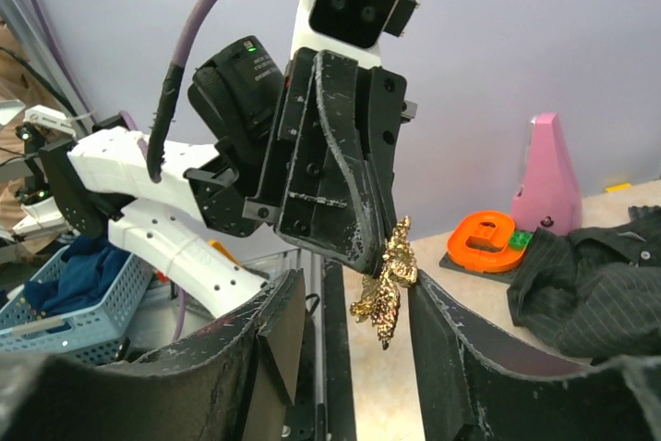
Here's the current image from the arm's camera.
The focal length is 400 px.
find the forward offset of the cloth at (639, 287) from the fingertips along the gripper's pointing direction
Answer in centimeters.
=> Along the tool axis, the cloth at (639, 287) sits beyond the tool tip by 13.9 cm.
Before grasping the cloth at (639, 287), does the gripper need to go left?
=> nope
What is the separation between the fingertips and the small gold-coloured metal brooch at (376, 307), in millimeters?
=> The small gold-coloured metal brooch at (376, 307) lies roughly 14 mm from the fingertips.
